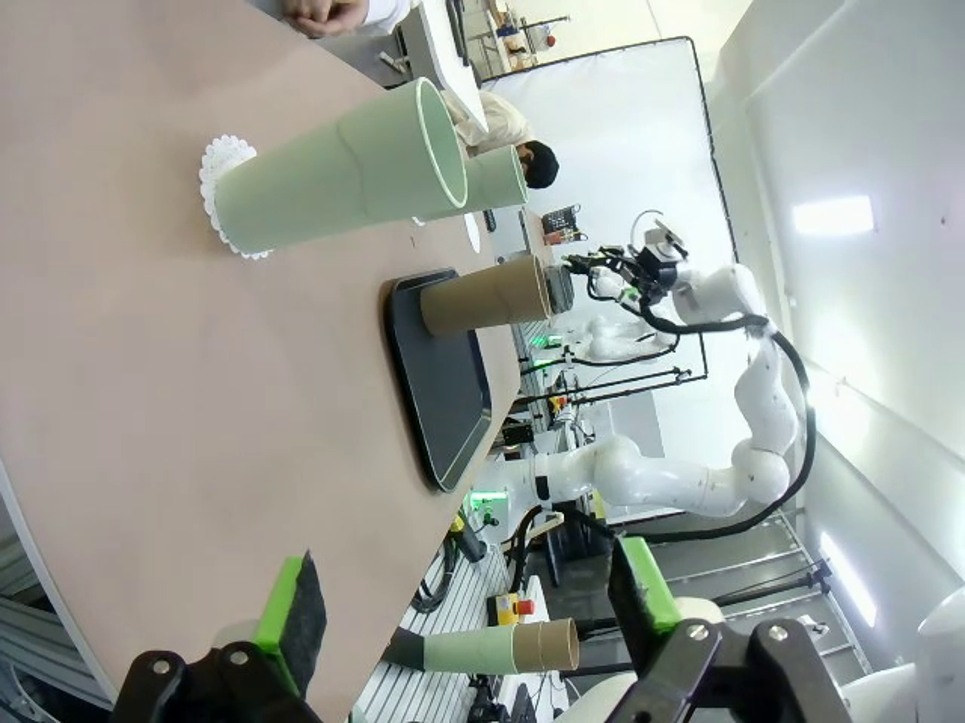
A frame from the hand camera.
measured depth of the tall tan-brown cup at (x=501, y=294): 647 mm
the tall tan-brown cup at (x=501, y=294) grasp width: 71 mm
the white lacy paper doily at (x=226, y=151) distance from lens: 350 mm
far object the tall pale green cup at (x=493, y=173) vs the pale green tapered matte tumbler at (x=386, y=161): The tall pale green cup
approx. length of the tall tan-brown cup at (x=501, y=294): 158 mm
